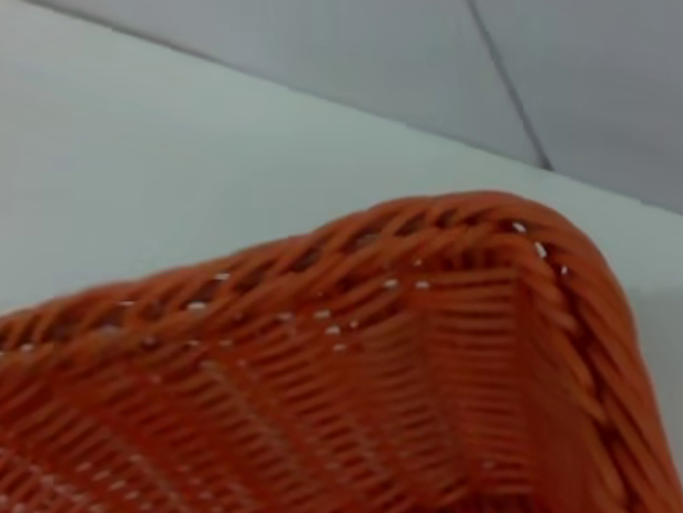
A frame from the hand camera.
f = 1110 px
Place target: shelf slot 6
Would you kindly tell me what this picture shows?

The picture shows a close-up of the corner of an orange-red woven basket on a pale surface.

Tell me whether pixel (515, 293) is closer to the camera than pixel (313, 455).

Yes

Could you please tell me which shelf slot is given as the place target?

The place target is shelf slot 6.

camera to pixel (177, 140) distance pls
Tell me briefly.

Approximately 0.484 m.

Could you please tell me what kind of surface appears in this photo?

It is a plain, pale, whitish surface.

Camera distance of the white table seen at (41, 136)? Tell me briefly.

Roughly 0.515 m from the viewpoint.

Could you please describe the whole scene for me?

The photo looks down at the corner of an orange-red woven basket with a thick braided rim. The basket rests on a plain pale surface, and a light grey area with a thin dark line runs along the top of the view. The rest of the basket extends beyond the edge of the picture.

